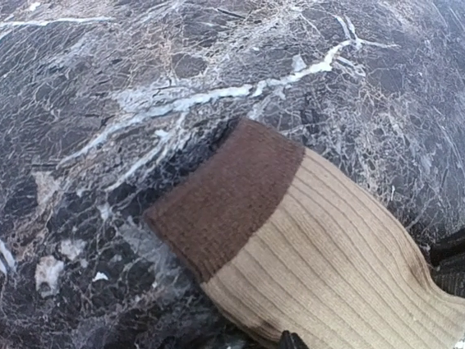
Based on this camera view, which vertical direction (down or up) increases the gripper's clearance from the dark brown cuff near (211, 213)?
down
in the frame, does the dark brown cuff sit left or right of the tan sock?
left
